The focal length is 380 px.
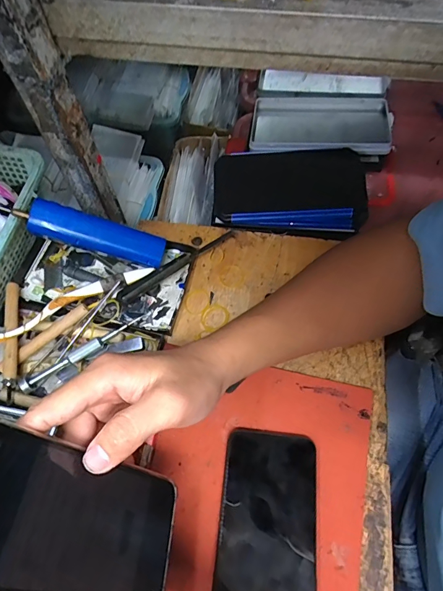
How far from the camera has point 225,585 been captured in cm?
28.5

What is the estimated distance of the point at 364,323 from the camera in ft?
1.115

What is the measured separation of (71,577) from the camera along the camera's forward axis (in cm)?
20.5

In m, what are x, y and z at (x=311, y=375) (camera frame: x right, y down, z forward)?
(0.087, 0.076, 0.366)

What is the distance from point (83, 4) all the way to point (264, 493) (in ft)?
1.244

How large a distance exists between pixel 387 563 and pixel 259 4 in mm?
411

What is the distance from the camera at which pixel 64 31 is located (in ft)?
0.880

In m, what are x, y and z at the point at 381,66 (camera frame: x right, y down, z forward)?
(0.107, -0.153, 0.255)

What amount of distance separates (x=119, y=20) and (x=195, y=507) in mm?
369

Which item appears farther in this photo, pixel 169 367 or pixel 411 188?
pixel 411 188

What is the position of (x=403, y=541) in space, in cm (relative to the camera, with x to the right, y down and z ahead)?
(19.5, 26.3, 40.7)

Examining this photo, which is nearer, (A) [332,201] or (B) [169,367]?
(B) [169,367]

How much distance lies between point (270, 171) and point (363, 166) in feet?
0.387

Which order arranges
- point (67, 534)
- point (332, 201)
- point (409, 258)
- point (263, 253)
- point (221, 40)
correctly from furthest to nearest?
point (332, 201) > point (263, 253) > point (409, 258) > point (221, 40) > point (67, 534)

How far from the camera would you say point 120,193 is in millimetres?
576

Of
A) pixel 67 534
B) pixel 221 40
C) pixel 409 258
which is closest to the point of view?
pixel 67 534

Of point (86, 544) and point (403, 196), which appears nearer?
point (86, 544)

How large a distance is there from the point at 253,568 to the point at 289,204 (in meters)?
0.386

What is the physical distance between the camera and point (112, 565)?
22.4 cm

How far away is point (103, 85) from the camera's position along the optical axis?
634mm

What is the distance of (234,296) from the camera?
1.331 ft

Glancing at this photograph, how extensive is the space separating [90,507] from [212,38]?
12.26 inches

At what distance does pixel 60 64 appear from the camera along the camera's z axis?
0.286m
